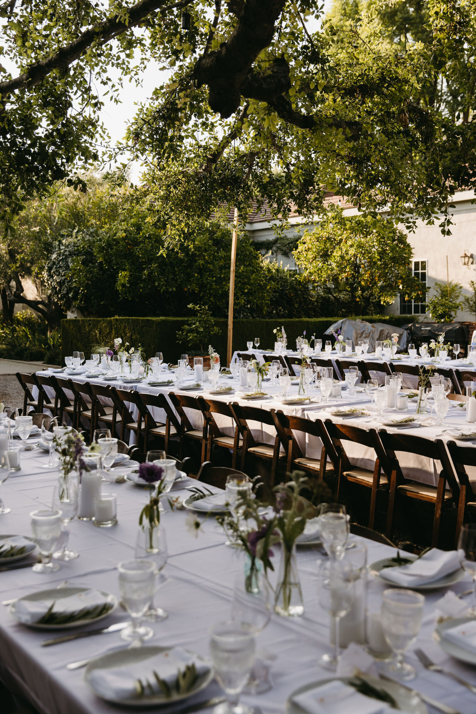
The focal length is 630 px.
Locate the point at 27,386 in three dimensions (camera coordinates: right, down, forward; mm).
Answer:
(-3382, 473, 10195)

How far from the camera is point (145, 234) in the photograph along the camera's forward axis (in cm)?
1504

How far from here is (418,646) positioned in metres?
1.71

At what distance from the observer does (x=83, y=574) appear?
2188 mm

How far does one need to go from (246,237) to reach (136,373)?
842cm

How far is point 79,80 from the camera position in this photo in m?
6.91

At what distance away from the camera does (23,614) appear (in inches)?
72.9

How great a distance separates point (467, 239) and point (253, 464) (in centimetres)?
1386

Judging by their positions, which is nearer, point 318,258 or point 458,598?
point 458,598

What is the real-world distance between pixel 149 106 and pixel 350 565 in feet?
25.0

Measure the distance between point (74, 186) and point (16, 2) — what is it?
2.18 meters

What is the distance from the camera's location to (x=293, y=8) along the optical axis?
5879 mm

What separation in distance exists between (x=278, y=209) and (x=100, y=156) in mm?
2812

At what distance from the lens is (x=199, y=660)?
5.22 feet

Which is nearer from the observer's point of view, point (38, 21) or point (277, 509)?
point (277, 509)

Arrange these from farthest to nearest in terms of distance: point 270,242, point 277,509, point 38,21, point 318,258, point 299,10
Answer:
1. point 270,242
2. point 318,258
3. point 38,21
4. point 299,10
5. point 277,509

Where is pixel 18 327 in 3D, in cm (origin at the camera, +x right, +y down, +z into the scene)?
(-734, -99, 2123)

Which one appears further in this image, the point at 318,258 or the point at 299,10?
the point at 318,258

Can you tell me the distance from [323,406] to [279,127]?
412 centimetres

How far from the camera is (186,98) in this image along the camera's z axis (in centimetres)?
687

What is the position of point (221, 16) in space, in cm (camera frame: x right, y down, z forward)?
(-17, -360, 670)

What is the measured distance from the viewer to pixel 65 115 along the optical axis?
6.41m

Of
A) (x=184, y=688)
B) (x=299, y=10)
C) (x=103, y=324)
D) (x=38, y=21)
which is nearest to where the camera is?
(x=184, y=688)
